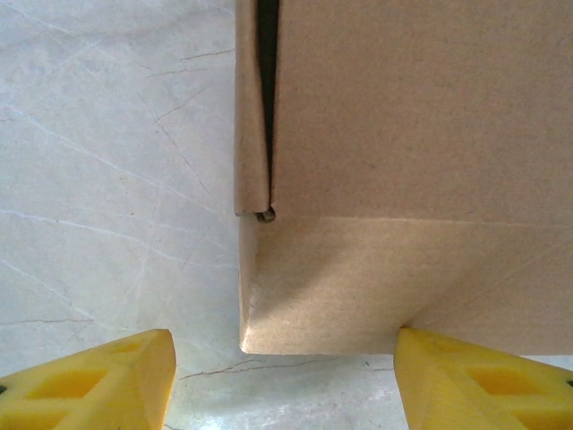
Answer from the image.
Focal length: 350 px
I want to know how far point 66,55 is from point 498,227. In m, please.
Close to 0.121 metres.
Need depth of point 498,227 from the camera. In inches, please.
That's 2.5 inches.
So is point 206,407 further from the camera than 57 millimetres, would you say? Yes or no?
yes
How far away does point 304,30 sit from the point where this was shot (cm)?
6.1 centimetres from the camera.
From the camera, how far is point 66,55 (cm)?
I'd say 10.3 centimetres.
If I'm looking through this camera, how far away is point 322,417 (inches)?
It's 4.4 inches away.
